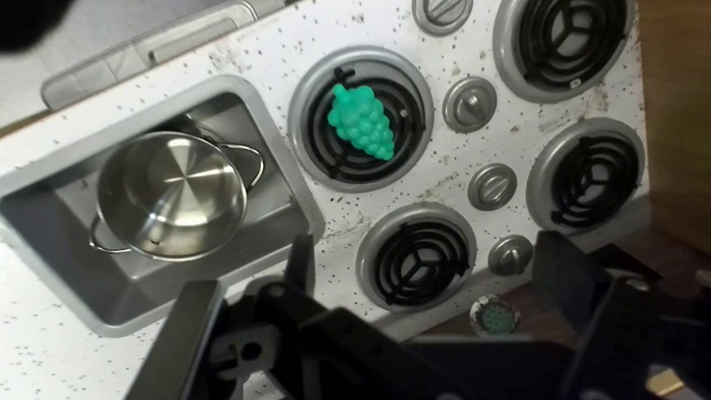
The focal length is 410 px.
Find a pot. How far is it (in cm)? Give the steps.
Position in the image: (171, 195)
Endpoints: (106, 163), (237, 229)
Size in pixels = √((237 - 106)² + (229 - 163)²) = 147 px
Physical size ≈ 12.6 cm
Depth = focal length × physical size / size in pixels = 410 × 12.6 / 147 = 35.1 cm
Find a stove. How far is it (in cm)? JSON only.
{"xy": [452, 158], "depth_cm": 39.4}
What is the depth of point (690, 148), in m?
0.385
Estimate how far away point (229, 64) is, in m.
0.328
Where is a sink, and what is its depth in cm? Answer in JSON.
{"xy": [66, 246], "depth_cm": 39.0}
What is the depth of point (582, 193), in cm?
43.2
